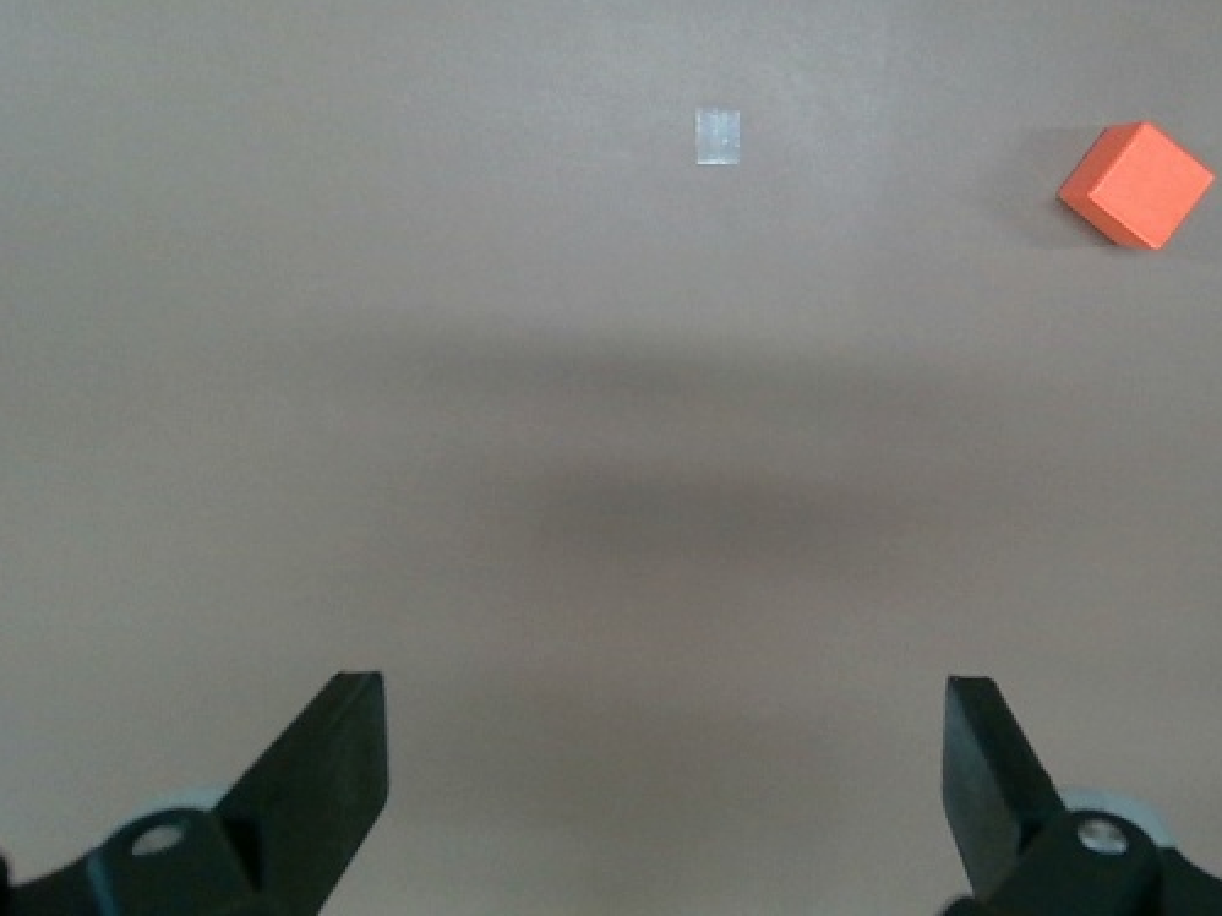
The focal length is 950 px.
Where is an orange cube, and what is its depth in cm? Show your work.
Pixel: (1137, 182)
Opposite edges: (1092, 149), (1182, 221)
Apparent size = sqrt((1182 - 1092)^2 + (221 - 149)^2) = 115 px
Real size ≈ 6.1 cm
Distance = focal length * real size / apparent size = 950 * 6.1 / 115 = 50.4 cm
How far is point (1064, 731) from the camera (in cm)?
59.5
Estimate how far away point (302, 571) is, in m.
0.572
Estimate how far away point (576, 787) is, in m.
0.596
